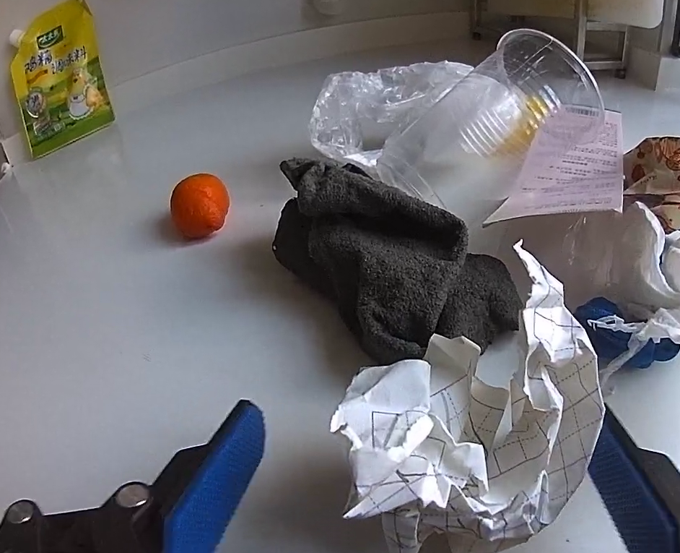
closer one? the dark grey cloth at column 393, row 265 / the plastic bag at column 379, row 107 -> dark grey cloth
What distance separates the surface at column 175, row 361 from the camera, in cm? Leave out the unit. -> 17.2
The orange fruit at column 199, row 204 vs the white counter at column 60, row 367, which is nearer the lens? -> white counter
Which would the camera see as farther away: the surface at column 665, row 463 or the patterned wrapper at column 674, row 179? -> patterned wrapper at column 674, row 179
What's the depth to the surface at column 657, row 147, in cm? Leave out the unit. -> 15.5
